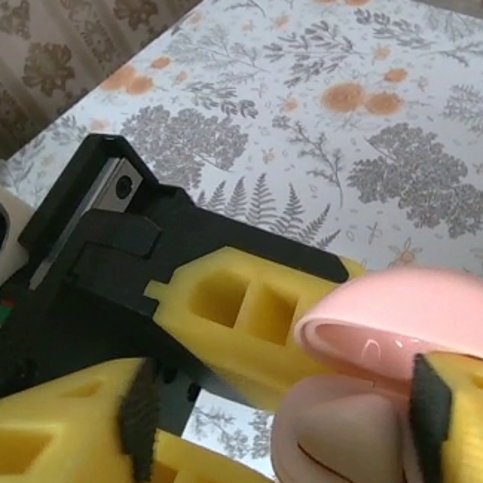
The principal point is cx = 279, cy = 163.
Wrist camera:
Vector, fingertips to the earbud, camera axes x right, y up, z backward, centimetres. (1.0, -0.7, 0.3)
